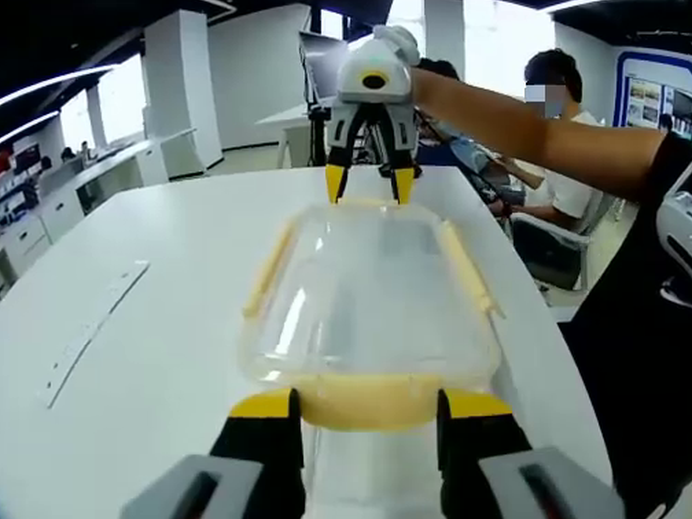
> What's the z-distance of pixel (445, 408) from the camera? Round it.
9 cm.
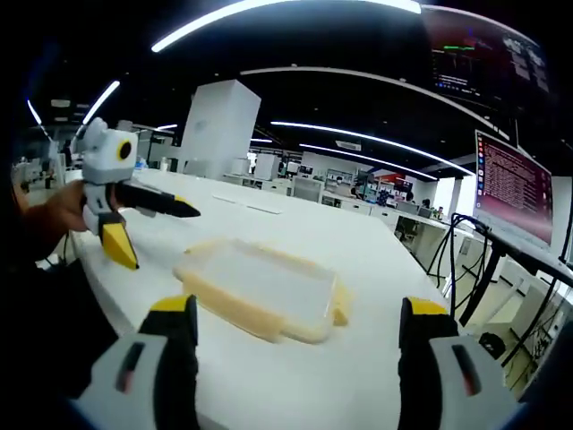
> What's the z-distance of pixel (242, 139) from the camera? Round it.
354 cm.
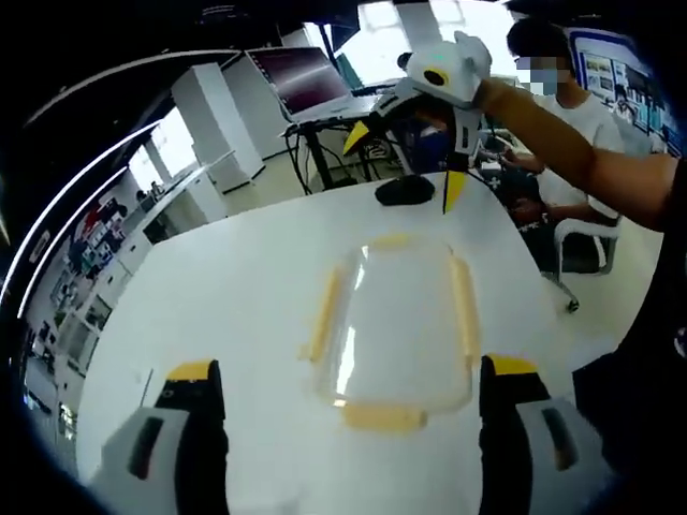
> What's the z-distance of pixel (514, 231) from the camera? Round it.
24 cm.
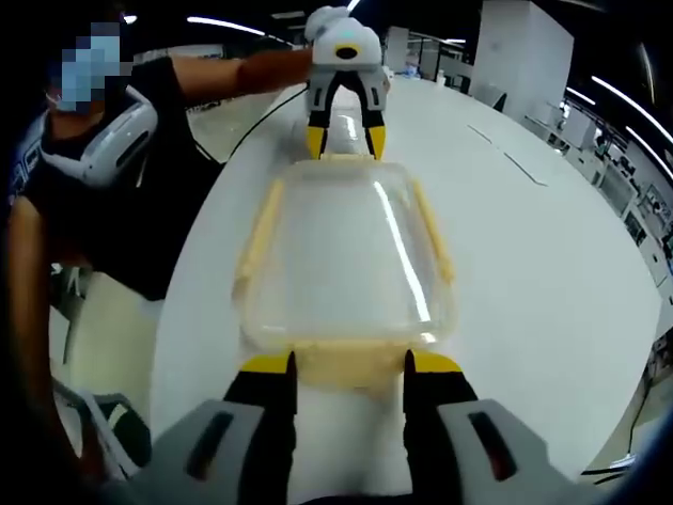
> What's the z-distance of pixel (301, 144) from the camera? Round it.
34 cm.
